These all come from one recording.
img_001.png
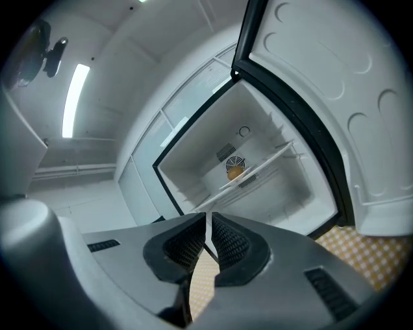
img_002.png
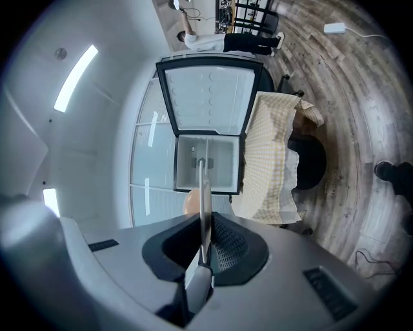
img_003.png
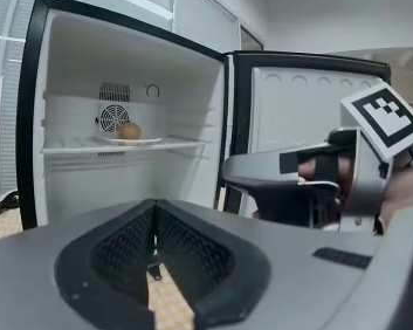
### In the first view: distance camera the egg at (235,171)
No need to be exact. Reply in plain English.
Around 31cm.

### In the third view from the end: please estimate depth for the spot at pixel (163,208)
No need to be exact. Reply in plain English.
That's 139cm.

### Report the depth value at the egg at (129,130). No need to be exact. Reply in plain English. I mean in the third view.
Depth: 33cm.

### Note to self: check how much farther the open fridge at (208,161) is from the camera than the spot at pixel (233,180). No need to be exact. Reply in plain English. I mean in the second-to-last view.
Around 15cm deeper.

